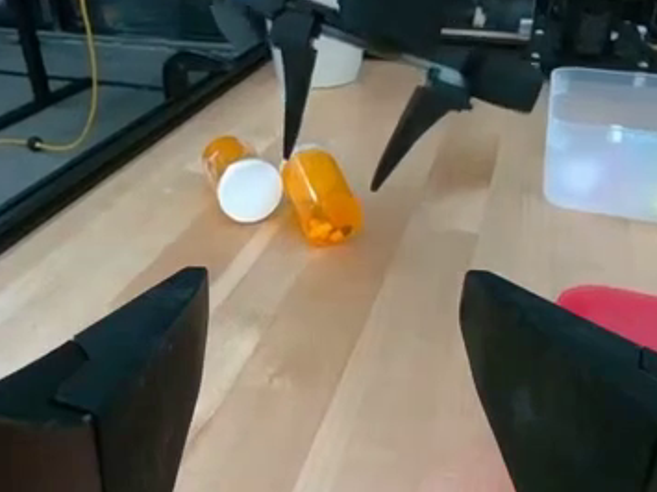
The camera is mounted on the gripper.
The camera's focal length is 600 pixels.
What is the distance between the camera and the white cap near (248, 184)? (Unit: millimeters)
Roughly 407 millimeters.
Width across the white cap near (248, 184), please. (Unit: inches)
Roughly 1.8 inches.
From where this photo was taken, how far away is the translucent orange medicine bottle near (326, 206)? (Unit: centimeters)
Roughly 38.8 centimeters.
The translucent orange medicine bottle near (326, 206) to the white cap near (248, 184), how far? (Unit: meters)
Roughly 0.057 meters.
